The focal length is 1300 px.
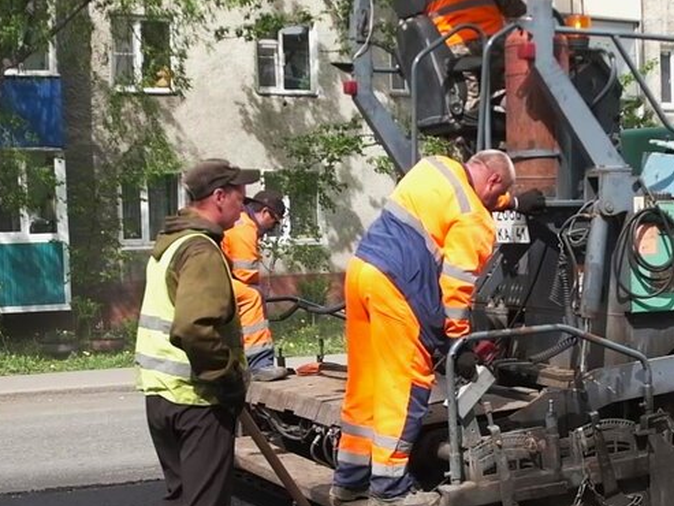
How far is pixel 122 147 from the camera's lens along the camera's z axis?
24226mm

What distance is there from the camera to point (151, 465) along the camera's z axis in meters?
9.00

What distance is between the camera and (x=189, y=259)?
4832 millimetres

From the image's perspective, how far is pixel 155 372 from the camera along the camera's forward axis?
4914 mm

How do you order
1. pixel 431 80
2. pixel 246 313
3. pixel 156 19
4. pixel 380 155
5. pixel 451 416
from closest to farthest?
pixel 451 416 < pixel 431 80 < pixel 246 313 < pixel 156 19 < pixel 380 155

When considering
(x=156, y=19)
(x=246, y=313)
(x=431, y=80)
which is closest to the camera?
(x=431, y=80)

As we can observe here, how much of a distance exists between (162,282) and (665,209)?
2.40 m

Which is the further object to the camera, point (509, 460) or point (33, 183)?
point (33, 183)

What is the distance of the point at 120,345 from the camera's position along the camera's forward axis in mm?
21404

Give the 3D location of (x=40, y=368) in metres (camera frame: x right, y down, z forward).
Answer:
(-4.05, 1.60, 18.33)

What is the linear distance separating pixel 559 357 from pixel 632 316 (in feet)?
1.29

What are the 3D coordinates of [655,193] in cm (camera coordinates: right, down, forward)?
(160, -30, 646)

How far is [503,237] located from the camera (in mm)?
6317

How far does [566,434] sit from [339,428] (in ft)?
3.40

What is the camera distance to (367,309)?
17.7 ft

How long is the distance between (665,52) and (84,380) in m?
16.4

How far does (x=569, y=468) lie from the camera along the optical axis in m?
5.53

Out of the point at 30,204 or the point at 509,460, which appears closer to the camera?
the point at 509,460

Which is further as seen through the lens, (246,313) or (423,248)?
(246,313)

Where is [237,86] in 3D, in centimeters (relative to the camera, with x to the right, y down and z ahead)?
(-188, -316, 2525)

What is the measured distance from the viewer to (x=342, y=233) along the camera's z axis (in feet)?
85.0

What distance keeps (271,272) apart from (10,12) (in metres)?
6.29

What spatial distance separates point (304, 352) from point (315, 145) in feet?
17.8
